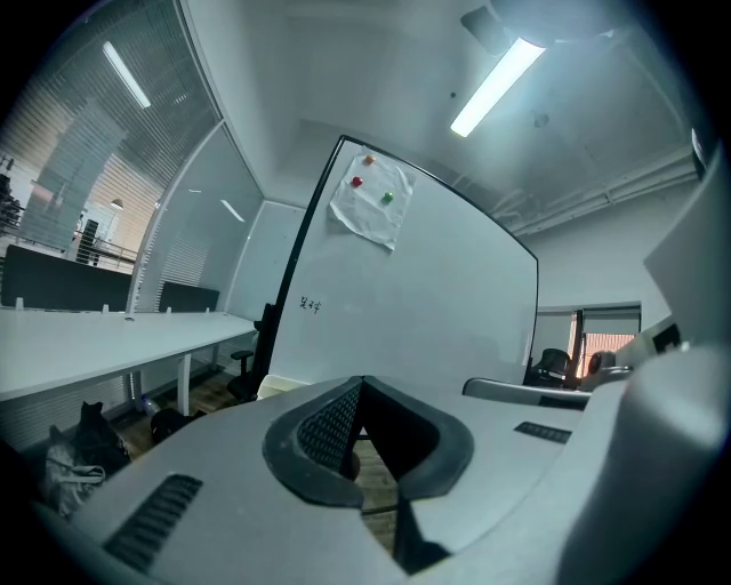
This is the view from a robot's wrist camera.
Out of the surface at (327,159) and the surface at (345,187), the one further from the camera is the surface at (327,159).
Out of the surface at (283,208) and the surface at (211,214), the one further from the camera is the surface at (283,208).
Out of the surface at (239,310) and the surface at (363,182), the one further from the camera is the surface at (239,310).
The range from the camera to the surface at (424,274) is 480 mm.
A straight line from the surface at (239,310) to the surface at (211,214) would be 1127 mm long.
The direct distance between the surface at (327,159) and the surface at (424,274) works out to 2428 mm.
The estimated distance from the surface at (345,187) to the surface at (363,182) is 60 mm.
